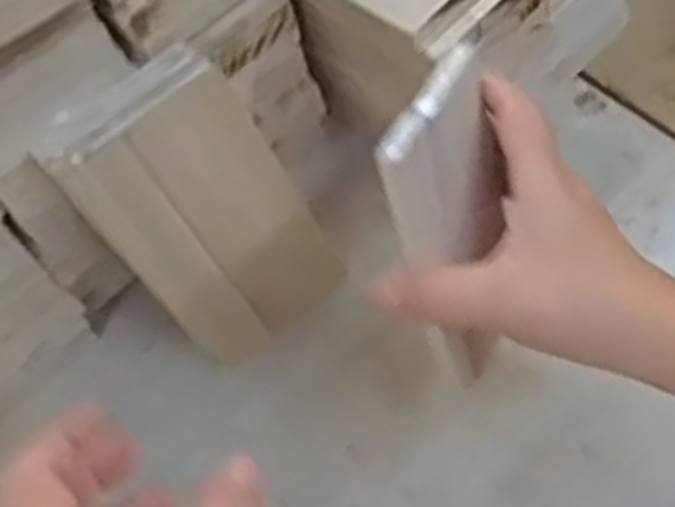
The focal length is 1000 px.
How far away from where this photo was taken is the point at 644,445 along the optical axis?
16.61 inches

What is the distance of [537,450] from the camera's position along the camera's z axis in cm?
43.7

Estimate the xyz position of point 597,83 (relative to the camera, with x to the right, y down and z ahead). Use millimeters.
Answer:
(144, -95, 545)

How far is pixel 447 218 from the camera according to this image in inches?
14.20

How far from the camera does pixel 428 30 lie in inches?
17.13

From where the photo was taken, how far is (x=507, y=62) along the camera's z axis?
1.529ft

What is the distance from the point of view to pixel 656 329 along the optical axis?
0.337 metres

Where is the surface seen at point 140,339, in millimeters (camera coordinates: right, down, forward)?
(-90, 43, 533)

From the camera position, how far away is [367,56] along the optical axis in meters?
0.484

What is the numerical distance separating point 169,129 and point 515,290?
0.167 m

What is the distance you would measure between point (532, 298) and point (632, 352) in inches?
1.60

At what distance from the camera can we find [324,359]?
0.474 metres

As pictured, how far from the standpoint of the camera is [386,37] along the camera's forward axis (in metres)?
0.455

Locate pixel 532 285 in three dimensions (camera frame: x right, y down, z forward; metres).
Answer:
(0.068, 0.011, 0.344)

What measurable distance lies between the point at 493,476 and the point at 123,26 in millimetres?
238

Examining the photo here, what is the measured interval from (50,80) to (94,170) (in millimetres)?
38
